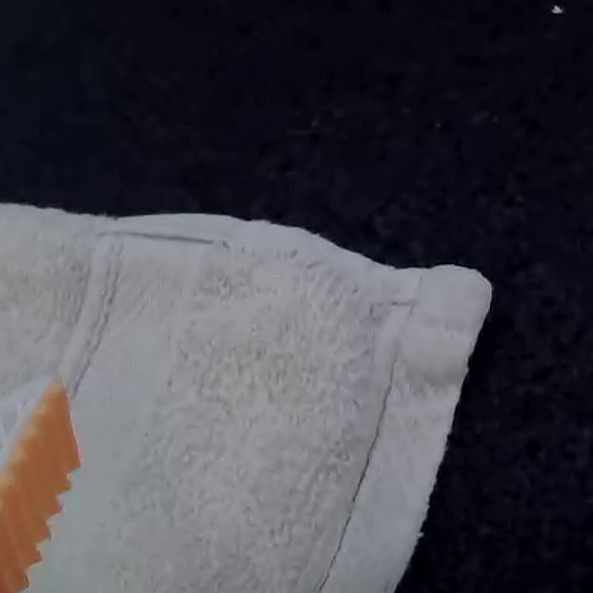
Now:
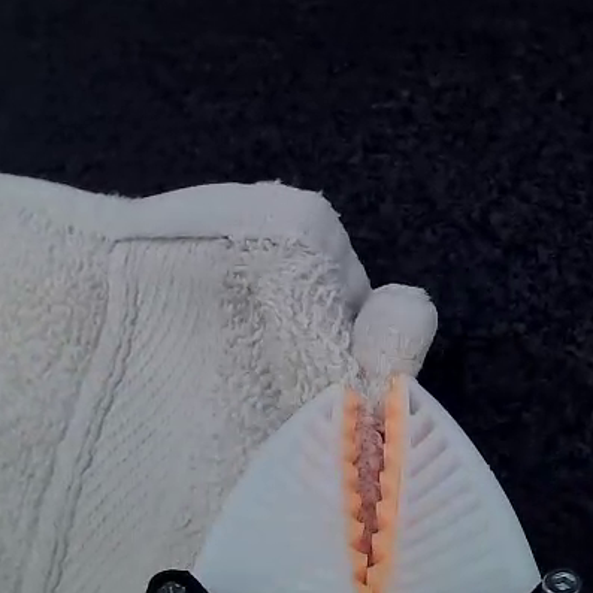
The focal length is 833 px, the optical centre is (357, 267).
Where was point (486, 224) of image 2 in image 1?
[371, 226]
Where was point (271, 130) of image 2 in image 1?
[208, 151]
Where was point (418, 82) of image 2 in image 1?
[325, 114]
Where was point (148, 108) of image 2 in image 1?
[113, 132]
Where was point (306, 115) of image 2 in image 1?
[237, 140]
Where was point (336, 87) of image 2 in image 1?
[262, 117]
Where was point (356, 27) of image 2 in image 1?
[280, 69]
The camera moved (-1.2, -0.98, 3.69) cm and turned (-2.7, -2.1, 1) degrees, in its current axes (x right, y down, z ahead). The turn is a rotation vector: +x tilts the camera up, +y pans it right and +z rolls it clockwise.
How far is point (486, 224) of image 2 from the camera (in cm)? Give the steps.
In image 1: (371, 226)
Lens distortion: small
With the camera's turn undone = (371, 226) rotated by (2.7, 2.1, -1) degrees = (401, 186)
Disparity in x = 401 - 486 = -85 px
Pixels from centre = 401 - 357 = 44 px
Depth = (focal length * move right - pixels from centre * move ahead) / disparity = (833 * (-1.2) - 44 * 3.69) / (-85) = (-999.6 - 162.36) / (-85) = -1161.96 / (-85) = 13.7 cm
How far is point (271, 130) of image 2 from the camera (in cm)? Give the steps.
In image 1: (208, 151)
Lens distortion: small
With the camera's turn undone = (208, 151) rotated by (2.7, 2.1, -1) degrees = (236, 114)
Disparity in x = 236 - 271 = -35 px
Pixels from centre = 236 - 357 = -121 px
Depth = (focal length * move right - pixels from centre * move ahead) / disparity = (833 * (-1.2) - (-121) * 3.69) / (-35) = (-999.6 - (-446.49)) / (-35) = -553.11 / (-35) = 15.8 cm
